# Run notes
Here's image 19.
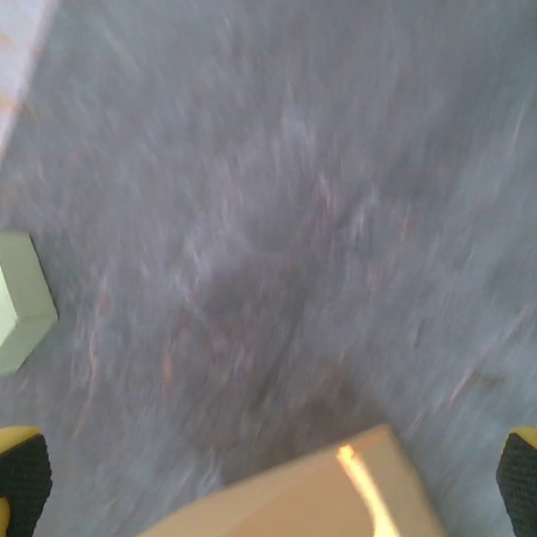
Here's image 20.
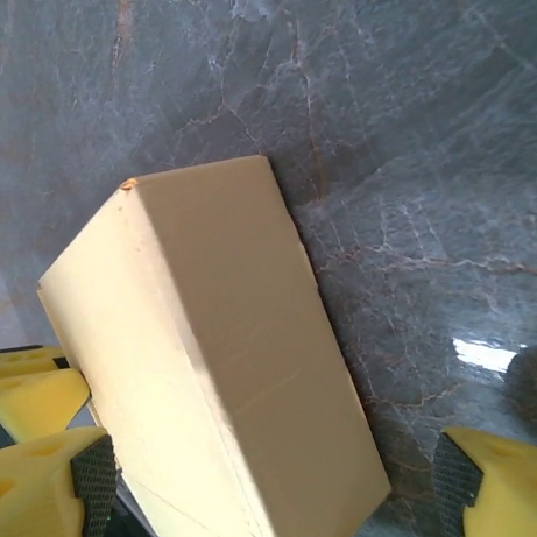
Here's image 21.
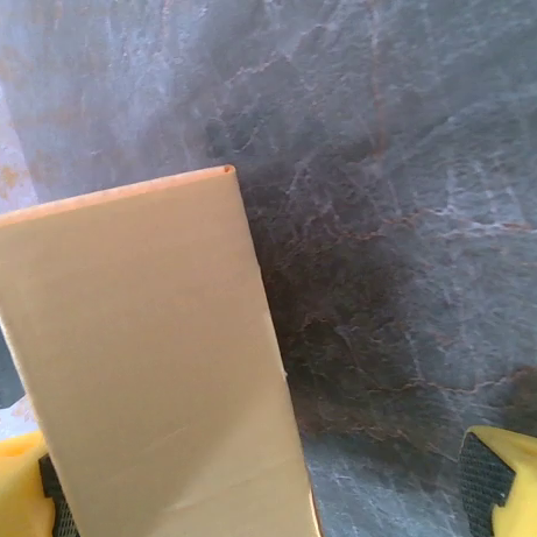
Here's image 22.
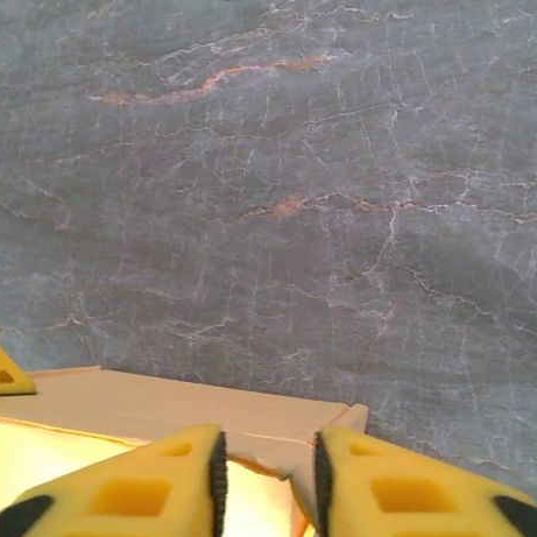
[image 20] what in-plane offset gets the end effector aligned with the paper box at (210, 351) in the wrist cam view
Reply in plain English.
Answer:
That's 1.4cm to the left and 1.1cm up.
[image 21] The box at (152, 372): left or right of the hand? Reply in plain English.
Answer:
Confirmed: left.
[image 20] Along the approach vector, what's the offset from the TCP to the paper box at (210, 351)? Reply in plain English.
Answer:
Roughly 1.8cm ahead of the tips.
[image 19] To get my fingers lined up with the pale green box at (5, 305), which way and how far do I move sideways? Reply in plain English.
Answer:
Close to 26.5cm to the left.
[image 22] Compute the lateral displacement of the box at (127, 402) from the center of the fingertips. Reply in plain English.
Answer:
Something like 5.6cm to the left.
